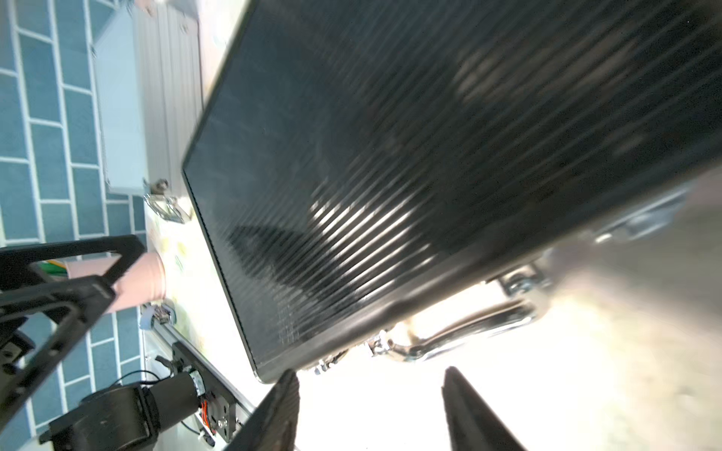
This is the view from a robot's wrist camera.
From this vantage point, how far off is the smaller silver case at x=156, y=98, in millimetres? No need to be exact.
288 millimeters
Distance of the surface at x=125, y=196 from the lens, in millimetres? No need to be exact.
519 millimeters
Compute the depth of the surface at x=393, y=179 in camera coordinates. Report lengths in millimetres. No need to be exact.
113 millimeters
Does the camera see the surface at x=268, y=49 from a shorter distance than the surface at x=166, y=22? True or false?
true
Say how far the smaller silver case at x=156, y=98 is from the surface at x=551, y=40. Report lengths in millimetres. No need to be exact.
368 millimeters
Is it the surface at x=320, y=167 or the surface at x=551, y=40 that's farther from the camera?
the surface at x=320, y=167
